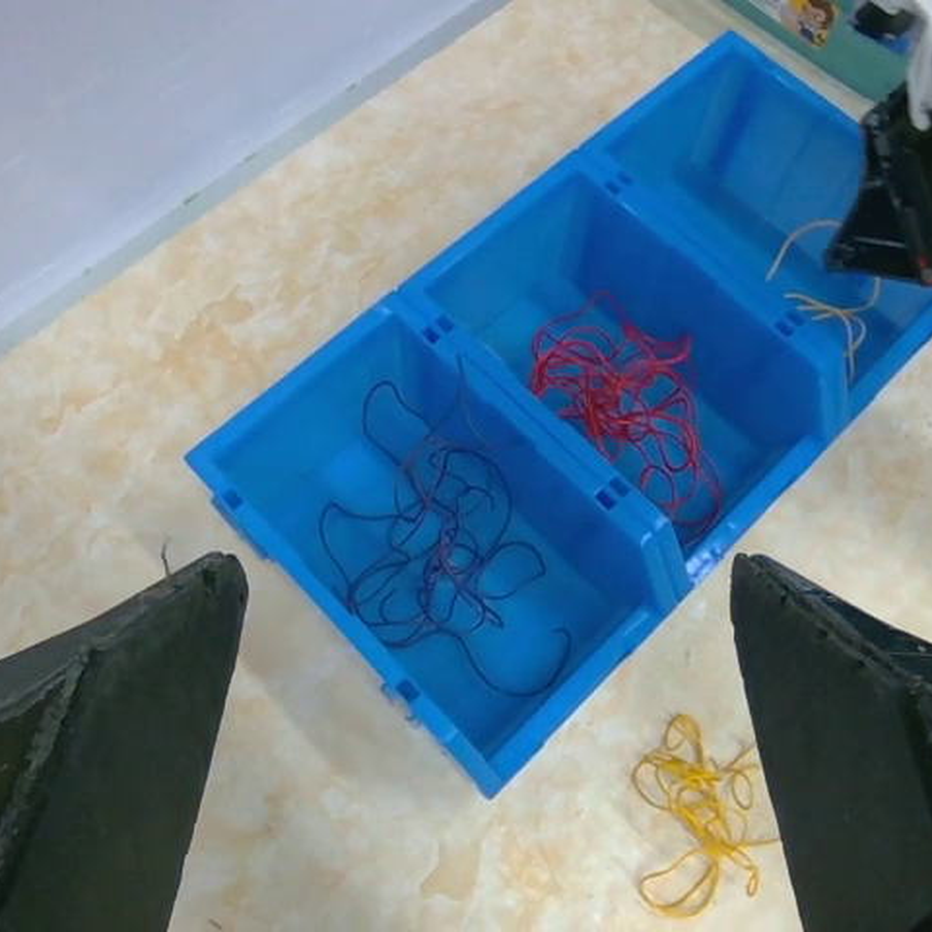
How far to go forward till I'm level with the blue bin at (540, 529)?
~9.3 in
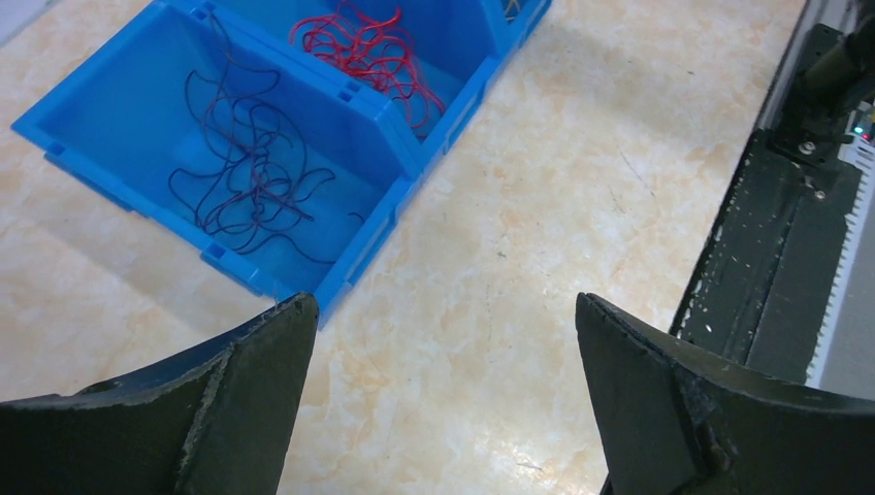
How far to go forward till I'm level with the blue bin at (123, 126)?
~8.8 in
